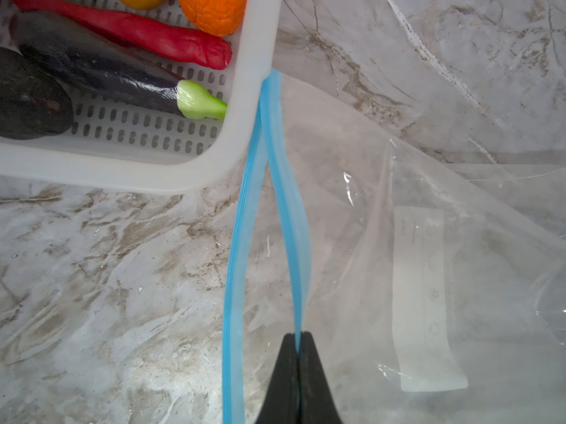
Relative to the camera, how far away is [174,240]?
8.30 inches

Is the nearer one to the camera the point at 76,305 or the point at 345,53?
the point at 76,305

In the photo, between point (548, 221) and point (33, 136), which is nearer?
point (33, 136)

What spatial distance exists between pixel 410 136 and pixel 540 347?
0.218 metres

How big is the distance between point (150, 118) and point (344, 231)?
7.80 inches

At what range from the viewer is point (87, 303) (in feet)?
0.672

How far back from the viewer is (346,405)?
19.8 centimetres

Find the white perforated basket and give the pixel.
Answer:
[250, 55]

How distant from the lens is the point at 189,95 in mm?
190

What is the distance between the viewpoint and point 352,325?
0.671ft

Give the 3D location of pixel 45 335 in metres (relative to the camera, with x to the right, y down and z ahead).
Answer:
(-0.187, 0.092, 0.202)

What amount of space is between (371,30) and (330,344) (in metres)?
0.285

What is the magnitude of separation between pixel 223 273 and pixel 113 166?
0.108 metres

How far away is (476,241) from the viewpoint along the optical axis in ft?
0.700

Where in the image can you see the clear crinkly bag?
(478, 220)

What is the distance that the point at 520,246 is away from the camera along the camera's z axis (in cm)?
21.3

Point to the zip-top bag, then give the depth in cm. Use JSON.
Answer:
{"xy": [507, 220], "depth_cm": 21.6}

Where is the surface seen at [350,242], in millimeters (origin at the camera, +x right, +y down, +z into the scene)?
(62, 26, 212)

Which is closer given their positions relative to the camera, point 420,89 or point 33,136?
point 33,136

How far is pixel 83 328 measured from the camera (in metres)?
0.203
